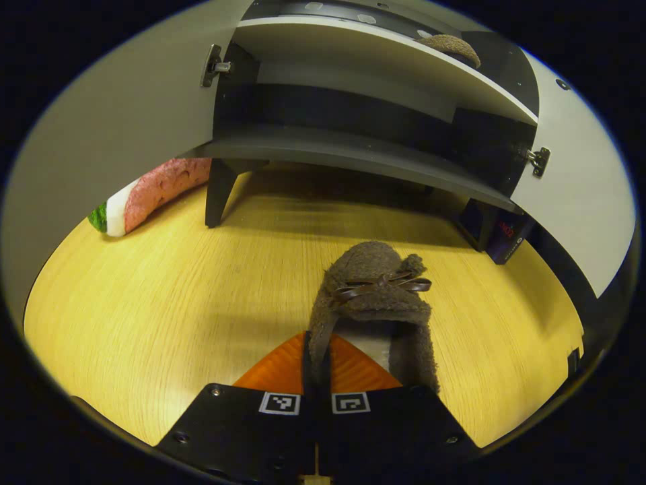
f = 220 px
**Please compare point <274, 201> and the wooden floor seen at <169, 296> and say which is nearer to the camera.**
Depth-wise, of point <274, 201> and the wooden floor seen at <169, 296>, the nearer is the wooden floor seen at <169, 296>.

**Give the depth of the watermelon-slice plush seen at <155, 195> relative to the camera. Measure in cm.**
Seen from the camera, the watermelon-slice plush seen at <155, 195> lies at a depth of 24.2 centimetres.

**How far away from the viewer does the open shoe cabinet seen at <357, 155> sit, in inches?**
From the lens, the open shoe cabinet seen at <357, 155> is about 8.6 inches away.

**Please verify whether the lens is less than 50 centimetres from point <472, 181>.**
yep

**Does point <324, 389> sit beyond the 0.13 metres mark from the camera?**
nope

